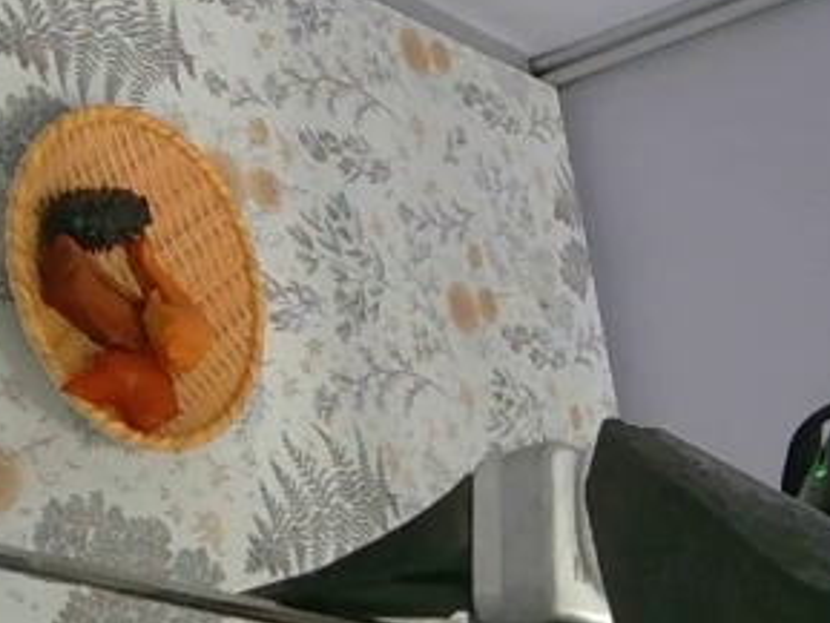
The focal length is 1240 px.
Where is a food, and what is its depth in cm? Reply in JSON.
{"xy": [78, 288], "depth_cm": 57.3}
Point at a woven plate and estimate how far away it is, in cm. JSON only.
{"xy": [104, 144], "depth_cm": 62.9}
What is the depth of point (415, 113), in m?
0.927
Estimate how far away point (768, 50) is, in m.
1.055
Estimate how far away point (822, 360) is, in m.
0.999
